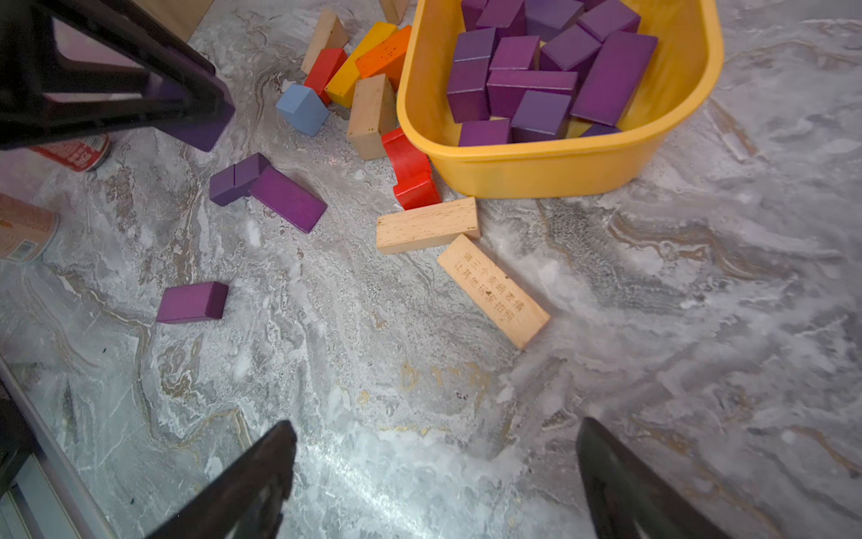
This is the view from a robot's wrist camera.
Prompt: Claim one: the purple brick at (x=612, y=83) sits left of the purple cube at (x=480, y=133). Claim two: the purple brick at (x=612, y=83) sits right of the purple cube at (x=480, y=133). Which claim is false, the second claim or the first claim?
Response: The first claim

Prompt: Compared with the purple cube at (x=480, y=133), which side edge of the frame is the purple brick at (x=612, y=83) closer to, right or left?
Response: Right

